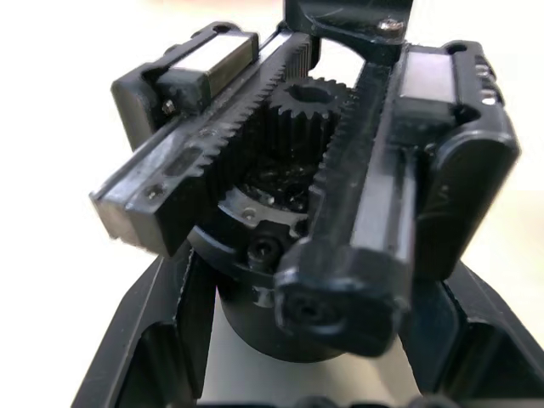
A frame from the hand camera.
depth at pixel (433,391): 6.6 centimetres
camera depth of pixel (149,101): 6.0 centimetres
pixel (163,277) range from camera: 6.7 centimetres
